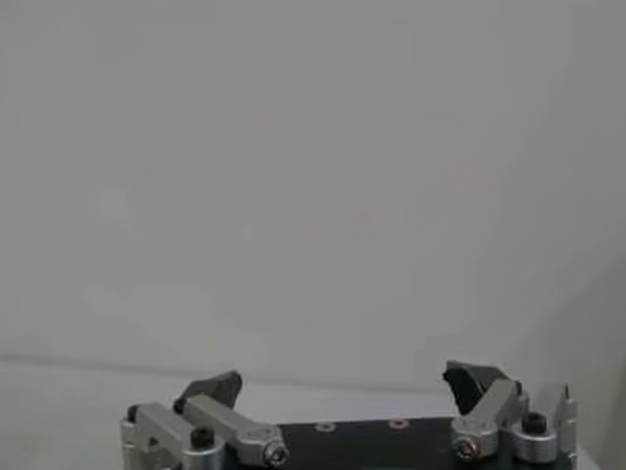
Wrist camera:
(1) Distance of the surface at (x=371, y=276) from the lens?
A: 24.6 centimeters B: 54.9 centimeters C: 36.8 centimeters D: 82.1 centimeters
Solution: B
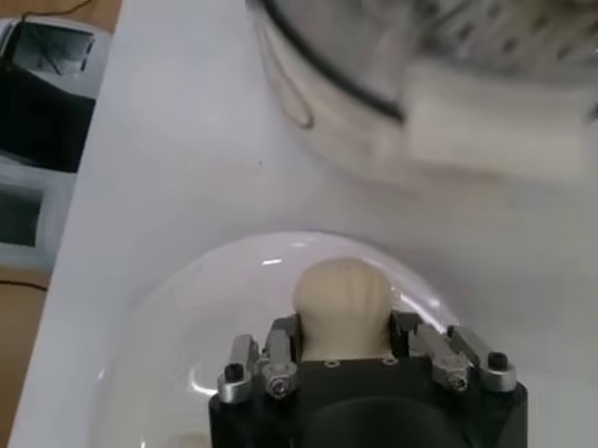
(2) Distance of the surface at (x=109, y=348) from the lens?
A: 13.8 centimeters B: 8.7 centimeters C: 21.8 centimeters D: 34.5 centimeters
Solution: D
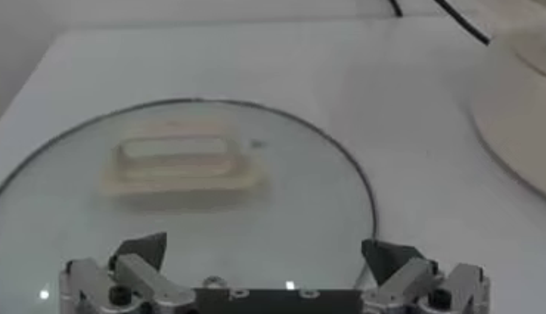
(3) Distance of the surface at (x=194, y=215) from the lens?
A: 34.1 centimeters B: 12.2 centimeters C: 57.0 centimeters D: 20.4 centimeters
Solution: A
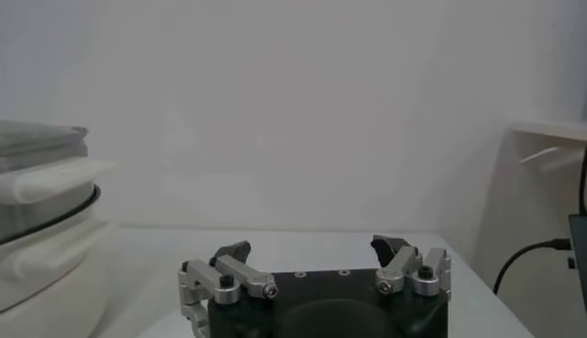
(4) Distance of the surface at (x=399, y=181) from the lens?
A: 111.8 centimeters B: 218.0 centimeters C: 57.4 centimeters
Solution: C
